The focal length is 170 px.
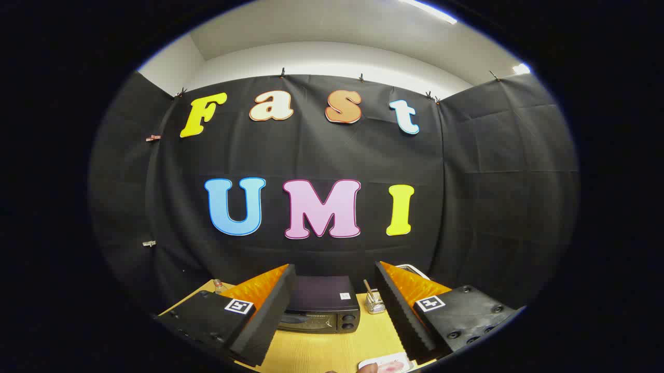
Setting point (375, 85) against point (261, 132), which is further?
point (375, 85)

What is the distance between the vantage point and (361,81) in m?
0.912

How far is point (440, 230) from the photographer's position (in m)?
0.896

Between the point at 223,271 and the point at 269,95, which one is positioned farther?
the point at 269,95

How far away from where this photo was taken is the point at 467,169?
787 millimetres

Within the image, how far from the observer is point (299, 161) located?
78.3cm

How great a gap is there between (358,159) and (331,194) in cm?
24.5

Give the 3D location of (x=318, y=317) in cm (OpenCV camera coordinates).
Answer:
(-5.1, 39.0, 34.2)

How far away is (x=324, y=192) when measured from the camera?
78.5cm

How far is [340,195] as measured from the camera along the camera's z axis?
0.793 metres

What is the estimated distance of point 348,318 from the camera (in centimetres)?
34.3

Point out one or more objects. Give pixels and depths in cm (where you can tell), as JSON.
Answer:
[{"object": "wooden table", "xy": [332, 349]}, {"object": "toaster oven", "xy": [321, 308], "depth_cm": 36.9}]

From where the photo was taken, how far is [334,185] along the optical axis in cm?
79.6

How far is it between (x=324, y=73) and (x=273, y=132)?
0.663m

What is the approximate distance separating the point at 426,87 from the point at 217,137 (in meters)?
1.656

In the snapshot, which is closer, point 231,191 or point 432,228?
point 231,191

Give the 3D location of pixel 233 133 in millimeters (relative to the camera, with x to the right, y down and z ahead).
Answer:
(-548, -362, 731)

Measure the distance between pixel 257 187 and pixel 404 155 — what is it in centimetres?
79.7
